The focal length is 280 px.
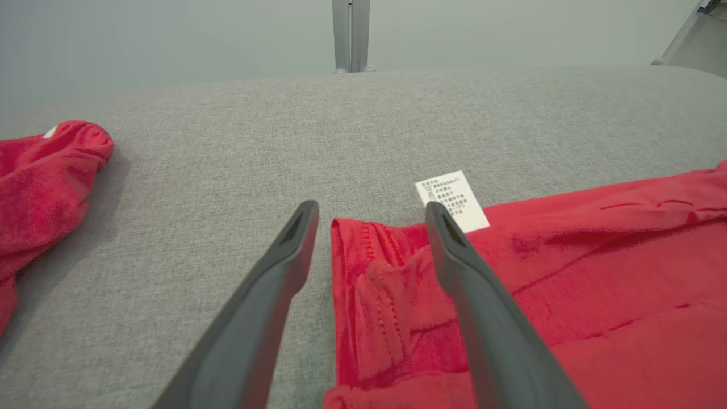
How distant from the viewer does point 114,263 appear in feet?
0.454

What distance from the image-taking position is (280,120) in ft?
0.752

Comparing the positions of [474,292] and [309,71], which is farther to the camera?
[309,71]

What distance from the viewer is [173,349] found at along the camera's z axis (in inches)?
4.47

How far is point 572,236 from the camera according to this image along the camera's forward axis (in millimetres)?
148

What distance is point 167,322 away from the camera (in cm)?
12.0

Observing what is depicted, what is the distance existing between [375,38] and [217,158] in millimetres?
516

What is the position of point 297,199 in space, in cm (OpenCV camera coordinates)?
(-3.9, 0.2, 16.8)

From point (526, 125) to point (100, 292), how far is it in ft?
0.990

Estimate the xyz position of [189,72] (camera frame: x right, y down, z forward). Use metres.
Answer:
(-0.351, -0.249, 0.550)

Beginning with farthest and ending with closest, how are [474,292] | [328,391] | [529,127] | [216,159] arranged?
[529,127], [216,159], [328,391], [474,292]

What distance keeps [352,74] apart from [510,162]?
0.680 ft

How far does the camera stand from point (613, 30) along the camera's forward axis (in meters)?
0.688

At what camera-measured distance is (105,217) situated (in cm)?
15.8

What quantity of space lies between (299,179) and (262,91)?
5.67 inches

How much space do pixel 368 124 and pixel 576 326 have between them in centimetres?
18.2

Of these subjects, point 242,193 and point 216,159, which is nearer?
point 242,193

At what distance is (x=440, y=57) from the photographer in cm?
64.3

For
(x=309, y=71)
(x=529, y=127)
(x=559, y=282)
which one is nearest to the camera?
(x=559, y=282)

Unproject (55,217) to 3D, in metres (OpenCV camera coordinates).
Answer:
(-0.145, 0.010, 0.123)

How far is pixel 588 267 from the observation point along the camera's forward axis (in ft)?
0.473

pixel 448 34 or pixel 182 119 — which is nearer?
pixel 182 119

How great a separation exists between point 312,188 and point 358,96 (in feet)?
0.424
